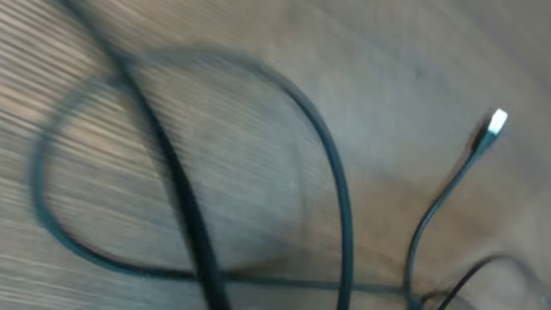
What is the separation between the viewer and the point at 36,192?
197 mm

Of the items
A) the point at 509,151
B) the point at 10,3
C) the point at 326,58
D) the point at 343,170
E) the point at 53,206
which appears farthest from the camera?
the point at 509,151

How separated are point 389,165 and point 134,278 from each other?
152 mm

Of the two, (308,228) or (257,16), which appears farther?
(308,228)

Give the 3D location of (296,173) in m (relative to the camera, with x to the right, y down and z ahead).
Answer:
(0.010, 0.010, 0.260)

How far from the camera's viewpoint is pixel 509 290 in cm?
39.9

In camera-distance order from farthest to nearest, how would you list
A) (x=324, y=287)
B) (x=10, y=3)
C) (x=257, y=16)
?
(x=324, y=287), (x=257, y=16), (x=10, y=3)

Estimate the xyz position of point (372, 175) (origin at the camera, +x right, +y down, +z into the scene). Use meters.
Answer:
(0.054, 0.011, 0.287)

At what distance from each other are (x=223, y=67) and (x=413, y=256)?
7.26 inches

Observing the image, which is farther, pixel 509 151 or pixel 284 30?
pixel 509 151

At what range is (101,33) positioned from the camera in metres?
0.192

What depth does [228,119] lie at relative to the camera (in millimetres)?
231

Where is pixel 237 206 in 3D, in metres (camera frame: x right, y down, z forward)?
(-0.019, 0.025, 0.248)

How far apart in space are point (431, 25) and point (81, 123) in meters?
0.187

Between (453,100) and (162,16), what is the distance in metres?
0.180

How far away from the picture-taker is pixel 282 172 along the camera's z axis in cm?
25.5

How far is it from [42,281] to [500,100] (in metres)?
0.278

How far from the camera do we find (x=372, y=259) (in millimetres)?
309

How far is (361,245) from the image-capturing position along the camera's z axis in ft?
0.985

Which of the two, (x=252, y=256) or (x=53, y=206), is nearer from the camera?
(x=53, y=206)

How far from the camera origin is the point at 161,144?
0.218 m

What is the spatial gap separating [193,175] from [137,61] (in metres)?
0.058

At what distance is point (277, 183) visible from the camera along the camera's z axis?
0.255 meters
